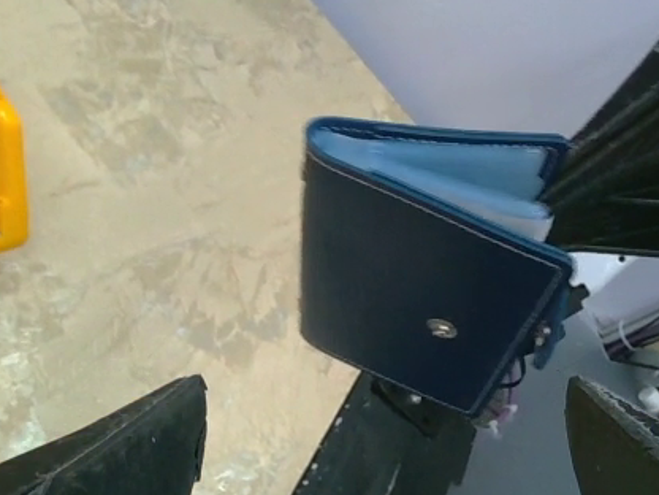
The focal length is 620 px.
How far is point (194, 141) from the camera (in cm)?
47.9
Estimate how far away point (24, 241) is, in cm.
32.2
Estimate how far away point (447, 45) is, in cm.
70.8
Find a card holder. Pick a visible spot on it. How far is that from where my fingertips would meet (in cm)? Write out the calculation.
Where the fingertips would meet: at (383, 389), depth ≈ 14.8 cm
Card holder: at (433, 278), depth ≈ 17.9 cm
Forward = object depth - fingertip depth = 17.9 - 14.8 = 3.1 cm
Right of the fingertips ≈ 1.3 cm
Down from the fingertips ≈ -2.7 cm
Total distance = sqrt(forward^2 + right^2 + down^2) = sqrt(3.1^2 + 1.3^2 + (-2.7)^2) = 4.3 cm
